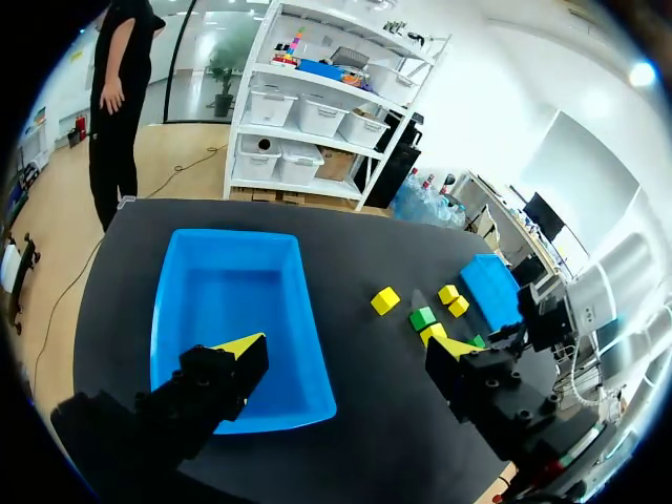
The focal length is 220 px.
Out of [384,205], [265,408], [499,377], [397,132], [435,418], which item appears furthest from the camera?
[384,205]

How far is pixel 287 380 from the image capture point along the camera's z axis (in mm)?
228

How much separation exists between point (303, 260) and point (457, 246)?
1.705ft

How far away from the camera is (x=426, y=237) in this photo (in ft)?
1.95

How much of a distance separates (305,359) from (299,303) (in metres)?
0.06

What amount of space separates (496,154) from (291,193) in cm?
266.2

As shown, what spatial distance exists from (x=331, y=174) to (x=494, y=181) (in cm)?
245.1

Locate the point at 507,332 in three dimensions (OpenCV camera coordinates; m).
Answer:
(0.330, 0.155, 0.345)

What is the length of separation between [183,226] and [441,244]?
25.07 inches

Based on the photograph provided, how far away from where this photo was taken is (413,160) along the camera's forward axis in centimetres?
175.9

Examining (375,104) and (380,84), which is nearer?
(380,84)

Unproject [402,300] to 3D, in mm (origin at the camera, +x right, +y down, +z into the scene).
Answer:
(104, 81, 393)

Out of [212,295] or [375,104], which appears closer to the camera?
[212,295]

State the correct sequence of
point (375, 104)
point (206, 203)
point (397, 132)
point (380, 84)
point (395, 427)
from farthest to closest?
point (375, 104) → point (397, 132) → point (380, 84) → point (206, 203) → point (395, 427)

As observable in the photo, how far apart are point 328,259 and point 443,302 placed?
0.26 meters

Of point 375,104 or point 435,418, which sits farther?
point 375,104

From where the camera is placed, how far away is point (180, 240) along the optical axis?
0.22 m

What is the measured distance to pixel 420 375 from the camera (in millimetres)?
301

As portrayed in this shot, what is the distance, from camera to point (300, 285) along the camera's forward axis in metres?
0.25

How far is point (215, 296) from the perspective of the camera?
0.26 m

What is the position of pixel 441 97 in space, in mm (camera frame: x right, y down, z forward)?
(945, -1587, 1623)

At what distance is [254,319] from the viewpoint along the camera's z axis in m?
0.26

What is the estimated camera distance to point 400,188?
2.00m
